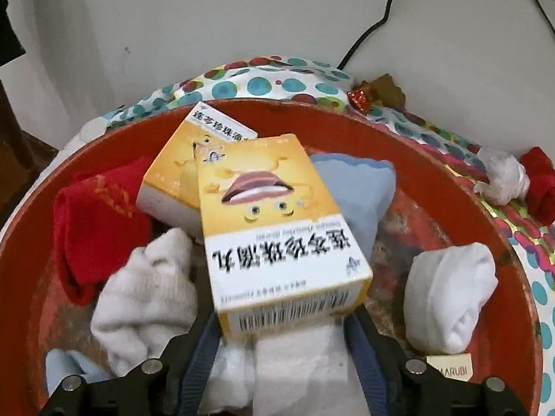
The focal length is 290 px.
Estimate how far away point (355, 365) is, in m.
0.097
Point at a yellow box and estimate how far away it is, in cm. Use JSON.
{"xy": [285, 261], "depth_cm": 8.8}
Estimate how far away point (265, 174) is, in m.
0.115
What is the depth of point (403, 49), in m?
0.269
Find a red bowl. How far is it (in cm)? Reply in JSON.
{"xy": [505, 347], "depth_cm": 12.6}
